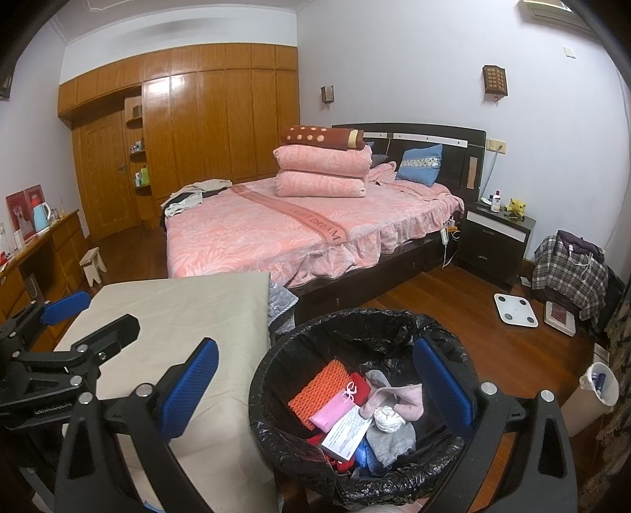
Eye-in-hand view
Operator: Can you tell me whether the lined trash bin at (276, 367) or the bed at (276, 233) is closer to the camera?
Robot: the lined trash bin
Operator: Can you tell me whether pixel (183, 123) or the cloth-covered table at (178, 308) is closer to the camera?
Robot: the cloth-covered table at (178, 308)
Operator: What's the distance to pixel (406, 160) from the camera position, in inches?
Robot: about 72.1 inches
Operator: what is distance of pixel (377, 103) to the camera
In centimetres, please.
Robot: about 208.5 centimetres
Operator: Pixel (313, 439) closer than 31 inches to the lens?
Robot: yes
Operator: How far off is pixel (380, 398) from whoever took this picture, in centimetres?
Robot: about 36.8 centimetres
